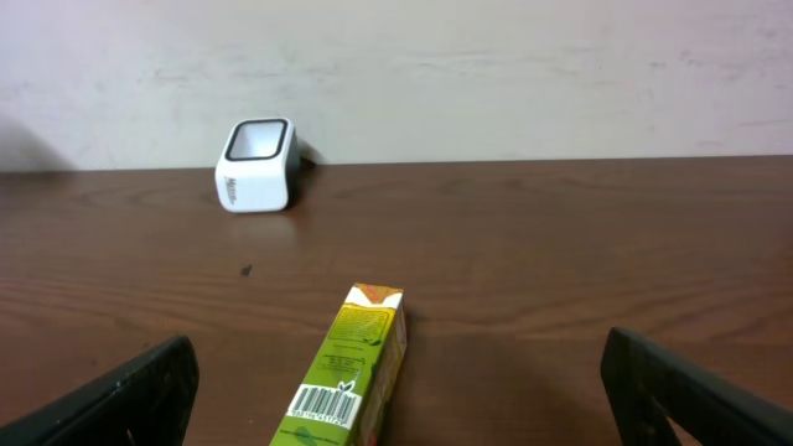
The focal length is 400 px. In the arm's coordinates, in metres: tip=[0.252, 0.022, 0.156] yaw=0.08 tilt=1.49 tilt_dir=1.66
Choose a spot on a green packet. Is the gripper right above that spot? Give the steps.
Green packet: at (342, 395)
Going straight down, the gripper lands: below the picture
Gap right in the picture ≈ -0.034 m
Gap up in the picture ≈ 0.072 m
Picture right, in the arm's axes = (cos(yaw), sin(yaw)) = (cos(0.08), sin(0.08)) = (0.997, 0.080)
Picture up, in the arm's axes = (-sin(yaw), cos(yaw)) = (-0.080, 0.997)
Move = gap right · picture right + gap up · picture up = -0.034 · (0.997, 0.080) + 0.072 · (-0.080, 0.997) = (-0.040, 0.069) m
New position = tip + move = (0.252, 0.022) + (-0.040, 0.069) = (0.212, 0.091) m
Distance to move = √((-0.040)² + 0.069²) = 0.080 m
Lined up (within 0.02 m)? 0.080 ≥ 0.02, so no
